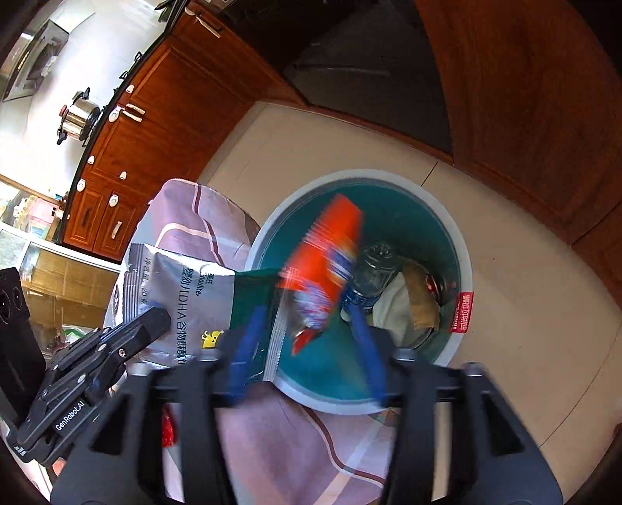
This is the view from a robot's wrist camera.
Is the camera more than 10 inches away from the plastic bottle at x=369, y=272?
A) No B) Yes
B) Yes
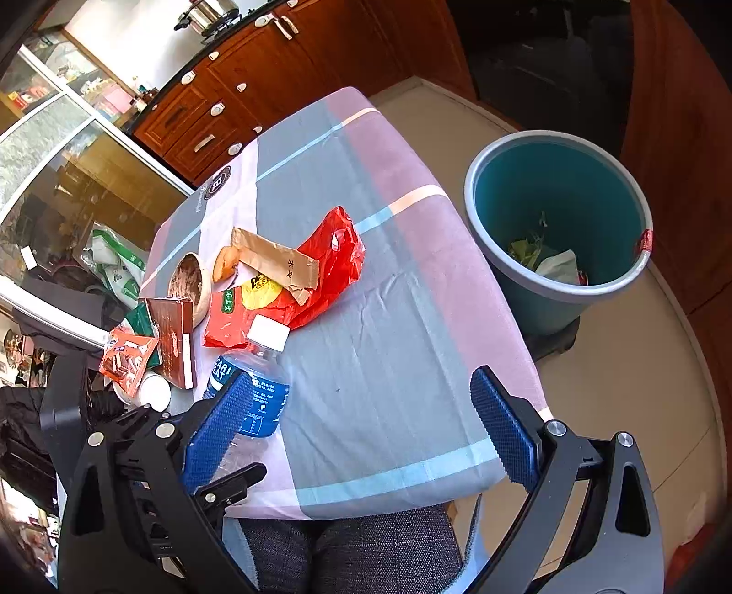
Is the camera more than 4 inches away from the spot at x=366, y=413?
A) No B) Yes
B) Yes
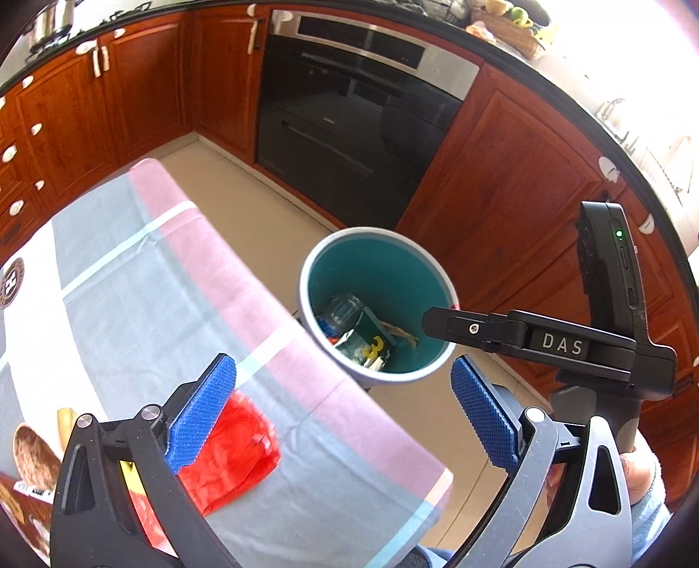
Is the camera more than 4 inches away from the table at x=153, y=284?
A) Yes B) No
A) Yes
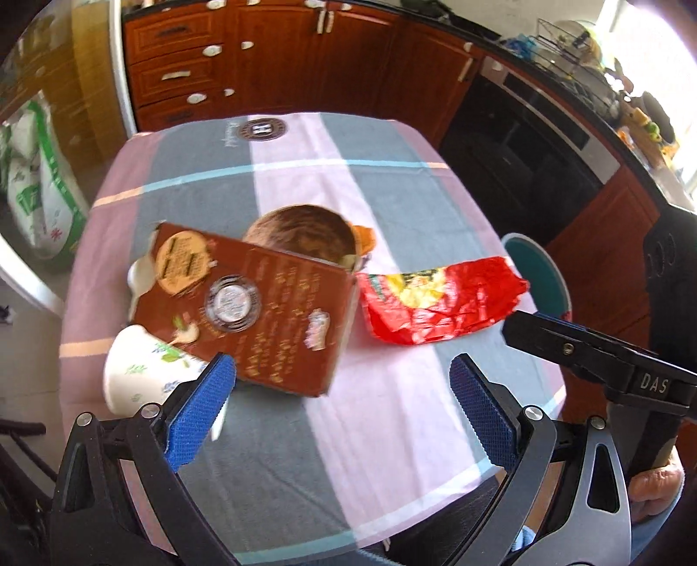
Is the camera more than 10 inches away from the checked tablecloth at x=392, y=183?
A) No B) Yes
B) Yes
